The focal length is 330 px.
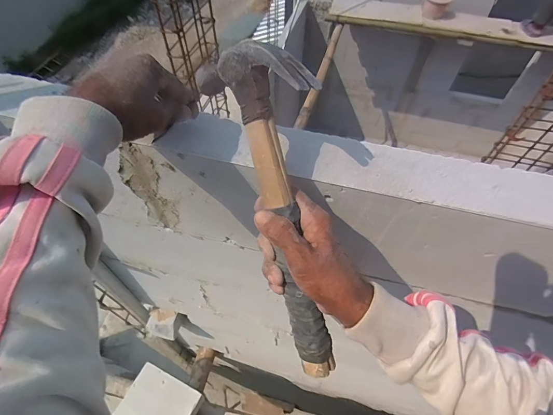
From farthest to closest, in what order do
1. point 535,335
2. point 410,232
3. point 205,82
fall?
point 535,335, point 410,232, point 205,82

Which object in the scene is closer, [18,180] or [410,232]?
[18,180]

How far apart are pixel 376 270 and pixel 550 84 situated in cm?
115.6

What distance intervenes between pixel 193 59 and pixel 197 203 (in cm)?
130.9

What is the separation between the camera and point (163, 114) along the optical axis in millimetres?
313

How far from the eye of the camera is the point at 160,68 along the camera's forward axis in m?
0.305

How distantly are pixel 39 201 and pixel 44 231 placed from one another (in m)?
0.019

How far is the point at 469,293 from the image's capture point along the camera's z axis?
18.99 inches

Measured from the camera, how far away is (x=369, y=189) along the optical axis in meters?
0.353

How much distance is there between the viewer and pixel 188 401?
42.02 inches

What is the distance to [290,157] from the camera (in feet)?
1.229

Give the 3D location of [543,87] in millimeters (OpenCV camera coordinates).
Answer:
(942, -421, 1154)

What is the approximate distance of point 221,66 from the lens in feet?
0.998

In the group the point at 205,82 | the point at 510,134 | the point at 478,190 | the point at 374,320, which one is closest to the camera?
the point at 374,320

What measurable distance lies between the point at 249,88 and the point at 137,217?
0.347 meters

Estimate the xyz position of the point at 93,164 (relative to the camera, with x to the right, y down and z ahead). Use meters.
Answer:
(-0.123, -0.029, 0.219)

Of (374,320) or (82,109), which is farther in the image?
(374,320)

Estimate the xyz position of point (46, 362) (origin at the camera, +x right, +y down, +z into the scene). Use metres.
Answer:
(-0.118, 0.080, 0.168)

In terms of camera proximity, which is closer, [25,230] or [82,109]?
[25,230]

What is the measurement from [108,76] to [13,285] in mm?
178

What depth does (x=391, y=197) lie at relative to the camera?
0.351 meters

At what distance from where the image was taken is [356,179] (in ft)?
1.179

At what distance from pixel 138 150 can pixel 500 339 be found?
2.152 feet
